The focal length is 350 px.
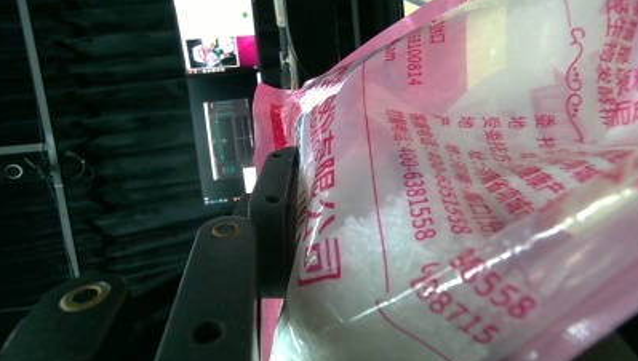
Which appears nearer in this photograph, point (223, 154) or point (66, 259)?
point (223, 154)

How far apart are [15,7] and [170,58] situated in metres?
1.098

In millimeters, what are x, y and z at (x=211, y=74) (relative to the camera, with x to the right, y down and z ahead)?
(-676, -673, 2189)

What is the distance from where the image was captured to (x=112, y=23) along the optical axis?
2.549 m

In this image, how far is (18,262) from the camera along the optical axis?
280.3cm

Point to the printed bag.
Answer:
[478,182]

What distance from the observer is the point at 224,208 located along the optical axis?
7.756ft

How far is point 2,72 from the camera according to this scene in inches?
100.40

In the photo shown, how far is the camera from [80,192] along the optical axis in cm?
275.8

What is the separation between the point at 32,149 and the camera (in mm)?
2661

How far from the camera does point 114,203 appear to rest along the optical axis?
279.6cm

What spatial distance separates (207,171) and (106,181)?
1.075 meters

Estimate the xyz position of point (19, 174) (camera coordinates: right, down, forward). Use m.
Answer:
(-2.306, -0.044, 2.683)

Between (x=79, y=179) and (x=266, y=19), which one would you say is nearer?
(x=266, y=19)

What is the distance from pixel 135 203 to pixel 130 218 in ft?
0.422

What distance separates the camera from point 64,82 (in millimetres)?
2596

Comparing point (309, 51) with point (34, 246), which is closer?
point (309, 51)

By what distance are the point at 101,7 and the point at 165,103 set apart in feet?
2.626
